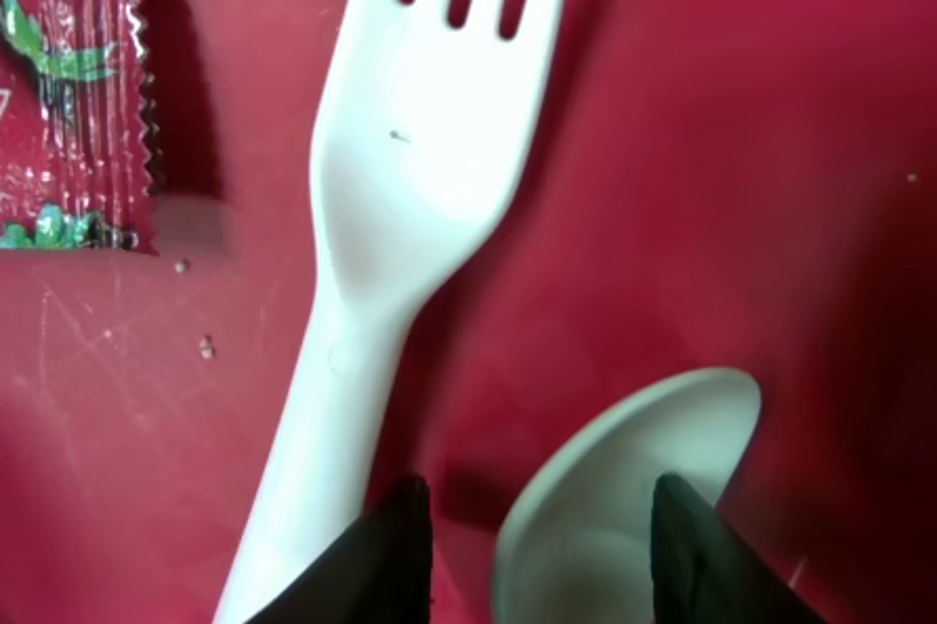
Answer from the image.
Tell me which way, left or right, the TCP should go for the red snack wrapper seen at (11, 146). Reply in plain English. With the gripper as reference, the red snack wrapper seen at (11, 146) sits to the left.
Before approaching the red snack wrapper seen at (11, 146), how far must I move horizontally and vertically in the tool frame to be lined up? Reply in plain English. The in-plane displacement from the gripper axis to the red snack wrapper seen at (11, 146) amounts to 0.064 m to the left and 0.049 m up.
